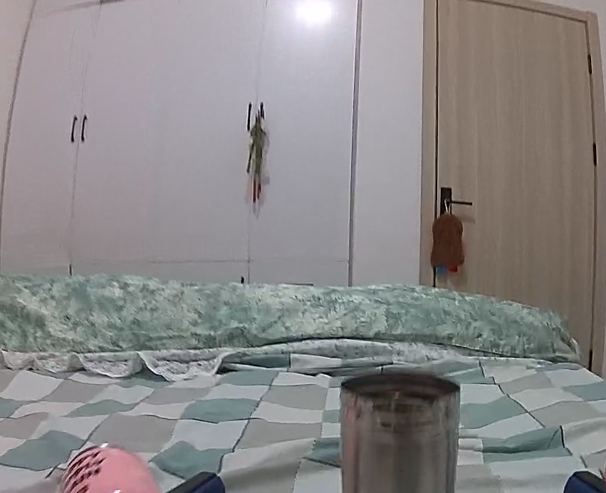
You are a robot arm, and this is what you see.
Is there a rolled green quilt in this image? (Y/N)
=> Y.
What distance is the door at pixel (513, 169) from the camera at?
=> 2.35 m.
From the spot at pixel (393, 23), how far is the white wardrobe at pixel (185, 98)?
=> 1.03 m.
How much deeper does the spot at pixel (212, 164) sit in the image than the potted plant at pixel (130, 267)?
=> No potted plant visible.
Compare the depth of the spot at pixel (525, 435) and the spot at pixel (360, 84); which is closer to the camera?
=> The spot at pixel (525, 435).
